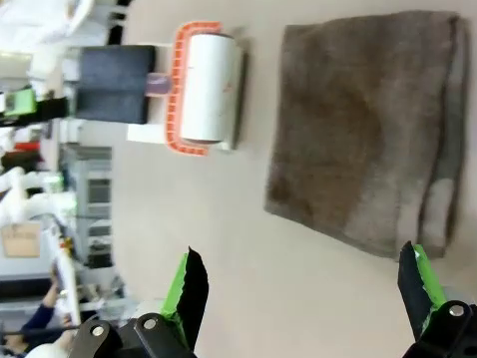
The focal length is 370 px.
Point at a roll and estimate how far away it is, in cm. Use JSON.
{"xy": [211, 90], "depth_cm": 34.2}
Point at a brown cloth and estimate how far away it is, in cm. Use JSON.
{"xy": [368, 156], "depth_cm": 24.1}
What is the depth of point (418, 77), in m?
0.208
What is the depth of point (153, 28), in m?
0.585
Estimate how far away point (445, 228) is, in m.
0.195
